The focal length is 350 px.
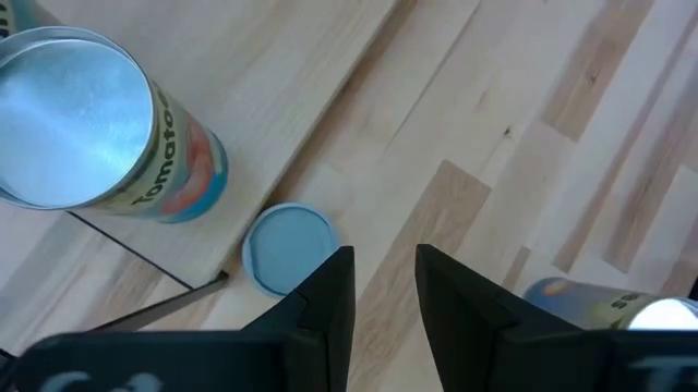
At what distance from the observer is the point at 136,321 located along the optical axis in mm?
139

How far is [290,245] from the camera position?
9.65 inches

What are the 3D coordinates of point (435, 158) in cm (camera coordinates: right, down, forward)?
(6.8, -3.3, 28.7)

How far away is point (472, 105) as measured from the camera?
0.295 metres

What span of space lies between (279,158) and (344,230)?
0.256 feet

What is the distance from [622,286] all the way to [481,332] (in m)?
0.304

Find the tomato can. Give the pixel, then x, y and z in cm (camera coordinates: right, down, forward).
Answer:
(104, 135), at (-9.2, -2.4, 13.0)

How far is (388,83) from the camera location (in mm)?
291

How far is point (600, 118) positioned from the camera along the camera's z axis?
304mm

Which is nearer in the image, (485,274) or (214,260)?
(214,260)

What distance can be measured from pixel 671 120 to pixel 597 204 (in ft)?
0.353

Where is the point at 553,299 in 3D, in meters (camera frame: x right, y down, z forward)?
(0.142, 0.071, 0.248)

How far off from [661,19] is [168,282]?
48.0cm

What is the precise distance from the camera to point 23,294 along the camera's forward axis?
25.0 centimetres

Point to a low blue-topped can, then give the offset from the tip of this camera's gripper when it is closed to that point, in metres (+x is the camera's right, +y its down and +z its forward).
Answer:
(286, 247), offset (-0.056, 0.014, 0.135)

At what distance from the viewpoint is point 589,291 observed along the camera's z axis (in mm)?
231

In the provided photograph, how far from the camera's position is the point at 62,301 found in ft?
0.825

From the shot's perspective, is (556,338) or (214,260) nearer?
(556,338)
